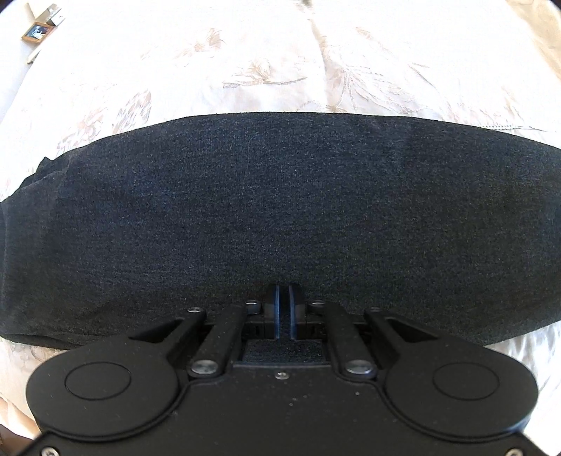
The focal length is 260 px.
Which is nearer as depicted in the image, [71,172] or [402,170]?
[402,170]

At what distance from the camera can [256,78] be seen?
7.92 inches

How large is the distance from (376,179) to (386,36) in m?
0.184

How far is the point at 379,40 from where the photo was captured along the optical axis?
7.68 inches

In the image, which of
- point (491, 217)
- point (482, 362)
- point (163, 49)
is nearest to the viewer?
point (482, 362)

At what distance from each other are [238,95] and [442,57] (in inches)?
8.28

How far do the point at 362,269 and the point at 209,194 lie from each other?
102mm

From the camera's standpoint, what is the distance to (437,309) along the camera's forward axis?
14.2cm

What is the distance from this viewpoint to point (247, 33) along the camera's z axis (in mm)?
220

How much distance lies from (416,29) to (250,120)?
233mm

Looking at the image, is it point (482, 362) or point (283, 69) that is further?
point (283, 69)

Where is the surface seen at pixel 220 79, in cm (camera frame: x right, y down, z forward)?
(-5.8, -14.3, 20.8)

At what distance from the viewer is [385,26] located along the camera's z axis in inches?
7.86

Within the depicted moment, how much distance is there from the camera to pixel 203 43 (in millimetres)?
228

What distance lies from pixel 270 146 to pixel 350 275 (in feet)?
0.299

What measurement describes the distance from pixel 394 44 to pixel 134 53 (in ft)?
1.075

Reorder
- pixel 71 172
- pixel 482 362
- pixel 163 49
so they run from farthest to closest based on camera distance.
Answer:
1. pixel 163 49
2. pixel 71 172
3. pixel 482 362

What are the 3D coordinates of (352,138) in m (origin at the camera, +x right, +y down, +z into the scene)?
(0.044, -0.059, 0.152)

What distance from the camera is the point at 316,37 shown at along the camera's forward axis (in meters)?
0.205

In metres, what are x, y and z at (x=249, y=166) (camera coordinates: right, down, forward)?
(-0.020, -0.041, 0.153)

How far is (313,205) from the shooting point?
150 mm

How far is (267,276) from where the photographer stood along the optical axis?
152 millimetres

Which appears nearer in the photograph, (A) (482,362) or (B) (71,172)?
(A) (482,362)
